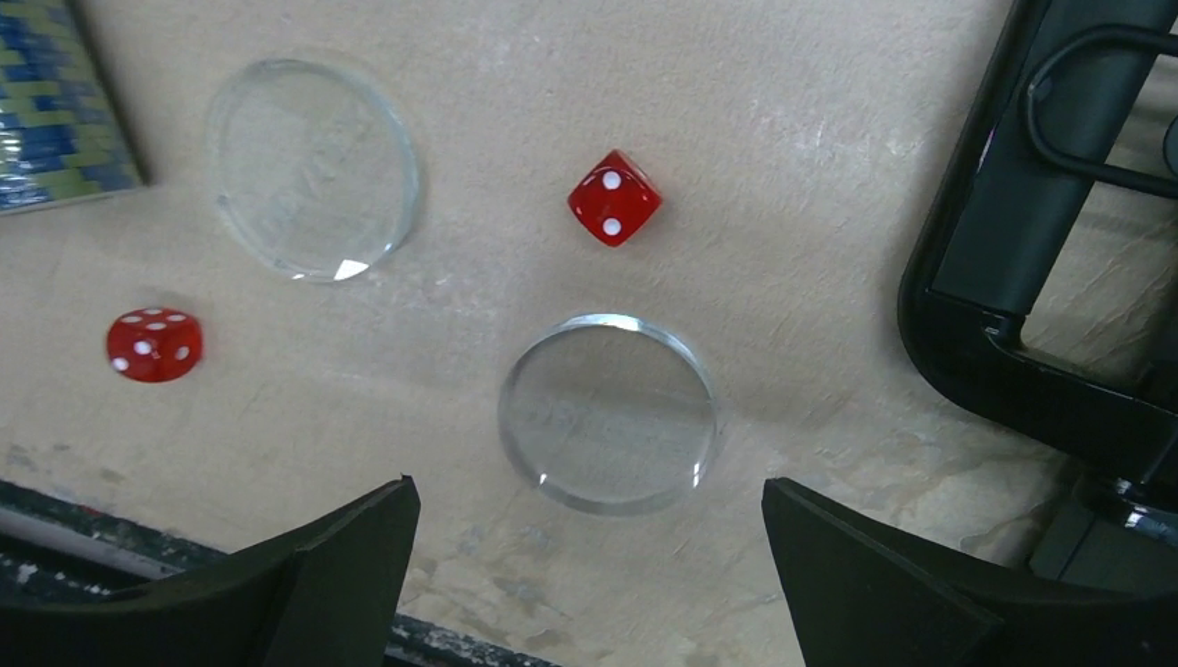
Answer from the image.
Q: Width of the die at (616, 200) please. [cm]
A: Looks like 1.8 centimetres.
Q: If I'm looking through this camera, how far away is the die at (616, 200)? [cm]
A: Around 14.1 centimetres.
